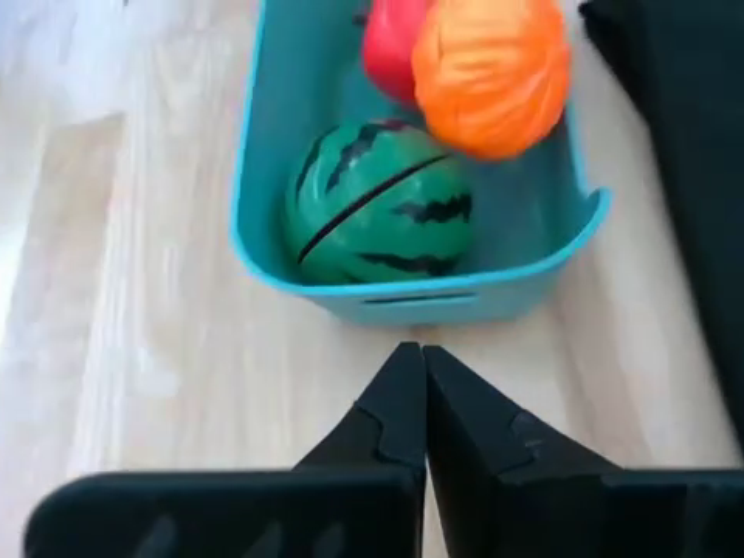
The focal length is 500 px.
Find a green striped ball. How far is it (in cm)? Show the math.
Position in the image: (377, 203)
Edge pixels: (286, 201), (470, 189)
Span in pixels = sqrt((470 - 286)**2 + (201 - 189)**2) = 184 px
True span ~ 5.5 cm
Distance from the camera = focal length * true span / span in pixels = 500 * 5.5 / 184 = 14.9 cm
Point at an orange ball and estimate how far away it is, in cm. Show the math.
Position in the image: (493, 75)
Edge pixels: (416, 79), (568, 79)
Span in pixels = 568 - 416 = 152 px
True span ~ 4.3 cm
Distance from the camera = focal length * true span / span in pixels = 500 * 4.3 / 152 = 14.1 cm
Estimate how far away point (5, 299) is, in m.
0.24
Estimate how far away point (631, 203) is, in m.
0.18
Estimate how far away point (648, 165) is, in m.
0.18
